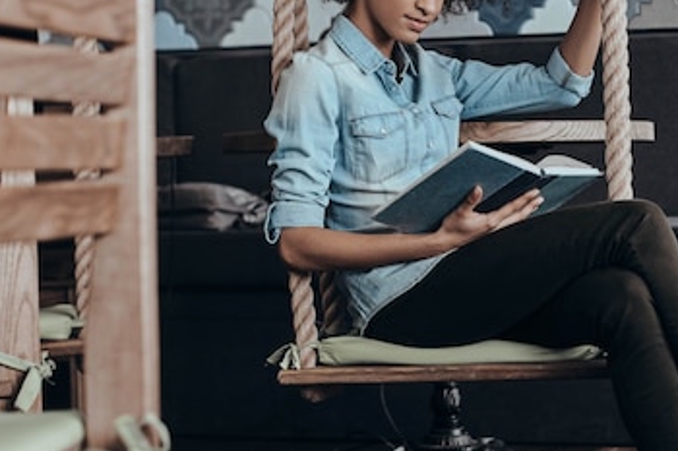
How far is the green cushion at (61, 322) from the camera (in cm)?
228.1
